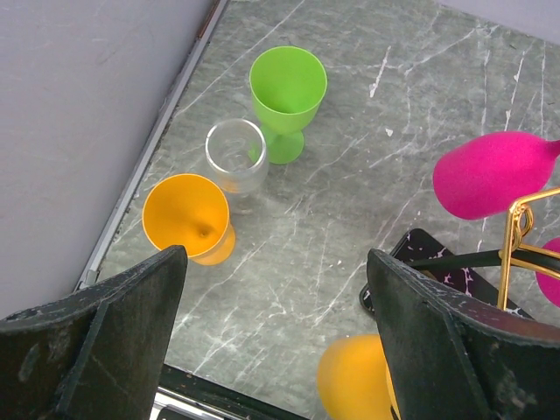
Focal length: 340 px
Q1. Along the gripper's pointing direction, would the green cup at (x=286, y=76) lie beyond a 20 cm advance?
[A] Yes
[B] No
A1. A

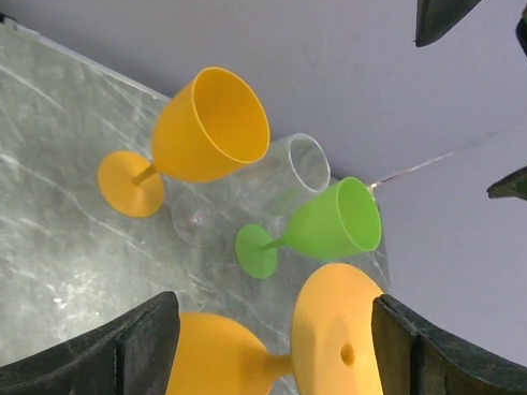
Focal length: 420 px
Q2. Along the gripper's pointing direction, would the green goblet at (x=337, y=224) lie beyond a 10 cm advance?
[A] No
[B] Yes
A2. B

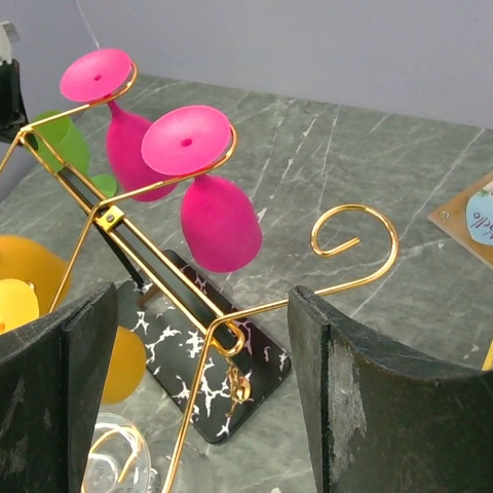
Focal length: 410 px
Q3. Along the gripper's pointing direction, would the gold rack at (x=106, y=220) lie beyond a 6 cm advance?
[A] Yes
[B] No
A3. A

